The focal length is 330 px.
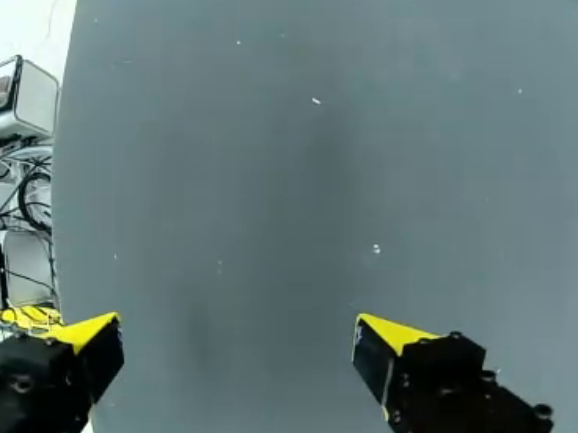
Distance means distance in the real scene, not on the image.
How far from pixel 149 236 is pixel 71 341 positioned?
0.525 ft

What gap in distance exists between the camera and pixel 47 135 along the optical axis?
0.86 m

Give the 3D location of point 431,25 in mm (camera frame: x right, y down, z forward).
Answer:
(133, -162, 237)

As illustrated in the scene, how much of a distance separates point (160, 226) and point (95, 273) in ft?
0.23

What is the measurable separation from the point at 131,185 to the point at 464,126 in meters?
0.27

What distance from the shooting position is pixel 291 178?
0.23m

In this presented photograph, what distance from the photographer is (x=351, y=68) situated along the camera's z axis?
0.768 ft

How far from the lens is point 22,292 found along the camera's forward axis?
70.0 centimetres

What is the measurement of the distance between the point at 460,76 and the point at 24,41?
177.5 centimetres

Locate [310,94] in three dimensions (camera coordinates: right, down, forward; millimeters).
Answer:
(18, -89, 233)

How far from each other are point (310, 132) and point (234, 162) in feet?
0.19

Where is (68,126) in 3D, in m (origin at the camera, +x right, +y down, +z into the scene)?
(-0.189, -0.077, 0.231)

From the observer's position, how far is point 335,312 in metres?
0.23

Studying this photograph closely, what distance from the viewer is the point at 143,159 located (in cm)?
23.0

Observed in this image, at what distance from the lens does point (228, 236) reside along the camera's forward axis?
0.23 meters

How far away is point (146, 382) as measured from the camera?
0.727 feet

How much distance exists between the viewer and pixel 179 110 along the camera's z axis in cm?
23.2

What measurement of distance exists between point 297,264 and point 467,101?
0.19m
